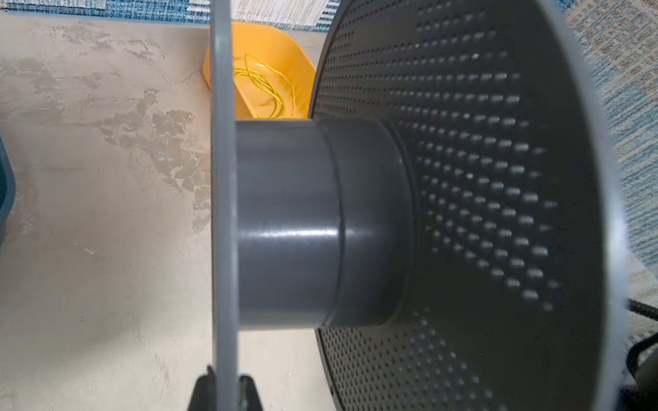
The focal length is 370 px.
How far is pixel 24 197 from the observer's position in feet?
0.93

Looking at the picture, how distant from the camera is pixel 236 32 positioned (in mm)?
528

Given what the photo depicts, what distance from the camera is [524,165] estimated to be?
8.7 cm

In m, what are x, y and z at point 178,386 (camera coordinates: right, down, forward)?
(-0.125, 0.141, 0.294)

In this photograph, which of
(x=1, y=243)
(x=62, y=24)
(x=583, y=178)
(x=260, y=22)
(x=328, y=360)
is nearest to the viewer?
(x=583, y=178)

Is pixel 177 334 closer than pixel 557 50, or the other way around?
pixel 557 50

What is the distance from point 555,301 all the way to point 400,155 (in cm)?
5.4

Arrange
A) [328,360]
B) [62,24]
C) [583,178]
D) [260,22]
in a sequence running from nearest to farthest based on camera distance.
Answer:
[583,178], [328,360], [62,24], [260,22]

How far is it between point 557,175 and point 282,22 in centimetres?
77.6

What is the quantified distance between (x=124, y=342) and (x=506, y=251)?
0.977 feet

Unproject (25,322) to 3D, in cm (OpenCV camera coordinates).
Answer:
(-23.3, 8.7, 24.4)

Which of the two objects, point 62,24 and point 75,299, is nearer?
point 75,299

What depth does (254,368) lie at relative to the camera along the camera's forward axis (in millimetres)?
342

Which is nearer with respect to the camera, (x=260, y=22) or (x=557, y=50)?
(x=557, y=50)

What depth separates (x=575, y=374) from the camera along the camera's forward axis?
0.266ft

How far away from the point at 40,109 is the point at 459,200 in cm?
42.3

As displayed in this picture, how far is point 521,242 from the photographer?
8.8 centimetres

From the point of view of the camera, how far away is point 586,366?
79mm

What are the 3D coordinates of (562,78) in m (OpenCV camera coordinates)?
(0.040, -0.022, 0.080)

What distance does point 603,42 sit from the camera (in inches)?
26.00

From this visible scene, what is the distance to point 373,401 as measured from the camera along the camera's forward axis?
0.14 m

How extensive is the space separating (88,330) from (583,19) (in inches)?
30.55

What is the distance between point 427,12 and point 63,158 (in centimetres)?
36.5
